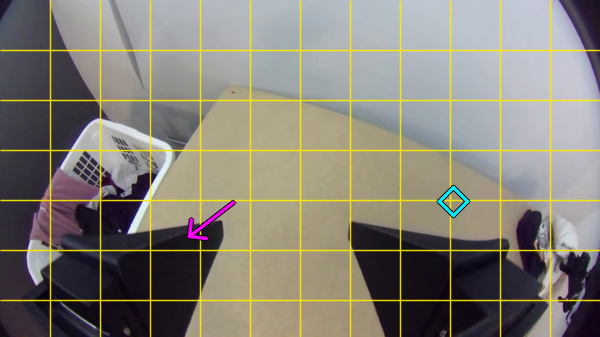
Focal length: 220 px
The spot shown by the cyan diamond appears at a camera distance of 38.9 cm.
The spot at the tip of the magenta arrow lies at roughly 7.4 cm from the camera.
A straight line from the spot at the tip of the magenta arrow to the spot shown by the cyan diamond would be 53.7 cm long.
